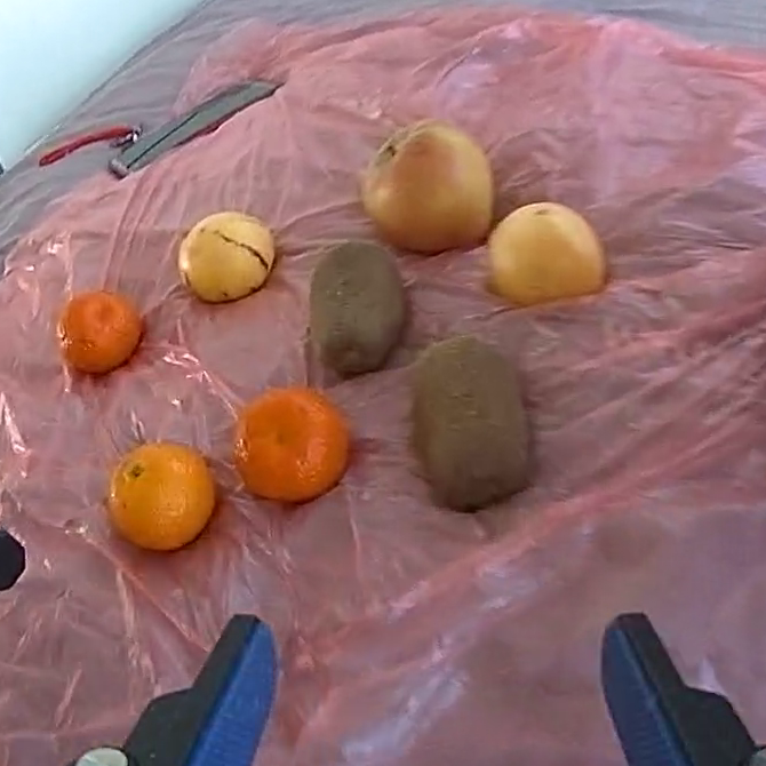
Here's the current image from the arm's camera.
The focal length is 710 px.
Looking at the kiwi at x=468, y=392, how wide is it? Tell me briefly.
Something like 43 mm.
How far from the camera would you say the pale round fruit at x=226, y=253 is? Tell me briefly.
Depth: 353 mm.
